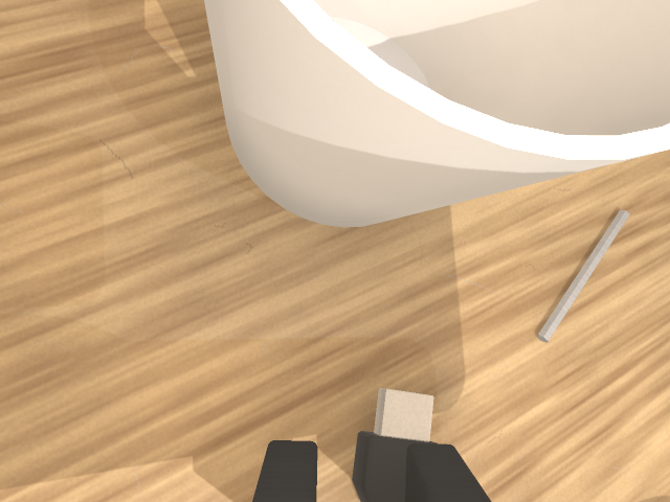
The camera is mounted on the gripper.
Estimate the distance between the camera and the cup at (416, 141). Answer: around 0.063 meters
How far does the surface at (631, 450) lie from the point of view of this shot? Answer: around 0.154 meters
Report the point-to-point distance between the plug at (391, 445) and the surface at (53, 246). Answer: around 0.090 meters
